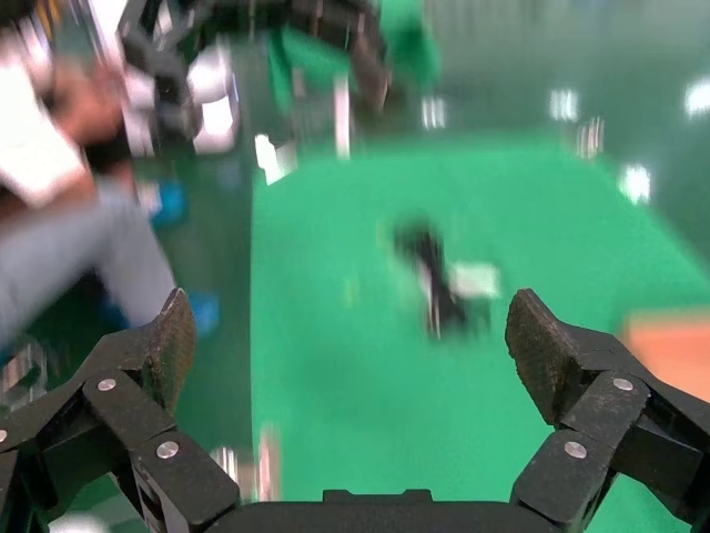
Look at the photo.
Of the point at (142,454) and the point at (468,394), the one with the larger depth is the point at (468,394).
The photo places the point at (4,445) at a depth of 7.9 centimetres.
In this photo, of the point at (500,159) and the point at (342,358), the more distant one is the point at (500,159).
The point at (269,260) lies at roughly 61.7 centimetres from the camera.
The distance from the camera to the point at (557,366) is 12.0 centimetres.
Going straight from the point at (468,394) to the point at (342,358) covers 13.5 centimetres.
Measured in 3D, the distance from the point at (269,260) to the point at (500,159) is 41.6 centimetres.
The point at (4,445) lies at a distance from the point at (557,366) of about 11.7 centimetres.
